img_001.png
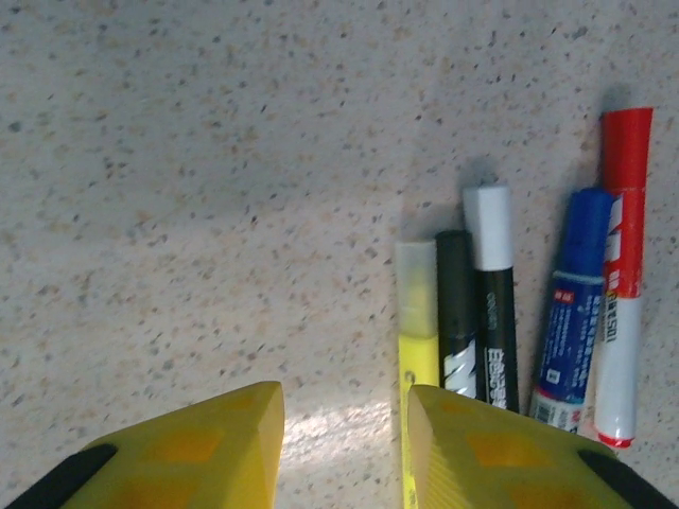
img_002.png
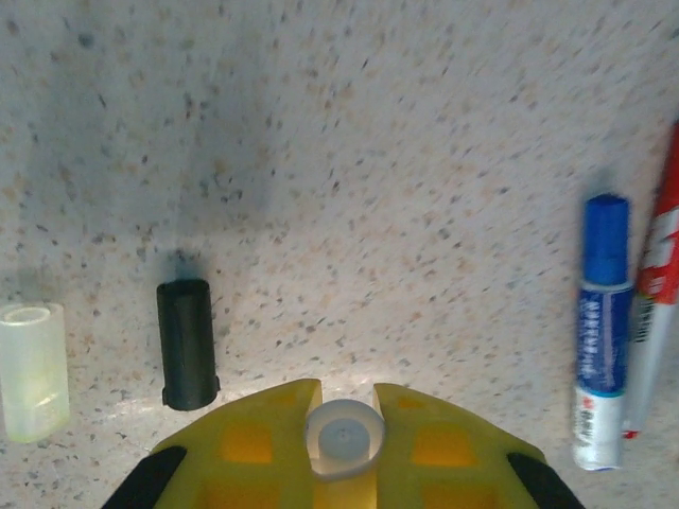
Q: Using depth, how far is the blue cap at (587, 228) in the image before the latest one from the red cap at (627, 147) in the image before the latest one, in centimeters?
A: 3.6
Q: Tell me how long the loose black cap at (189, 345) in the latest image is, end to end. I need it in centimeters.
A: 4.0
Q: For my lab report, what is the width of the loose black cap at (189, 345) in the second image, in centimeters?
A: 1.5
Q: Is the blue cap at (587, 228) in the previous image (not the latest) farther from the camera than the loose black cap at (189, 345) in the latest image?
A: yes
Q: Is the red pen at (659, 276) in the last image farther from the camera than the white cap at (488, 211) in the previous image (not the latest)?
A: yes
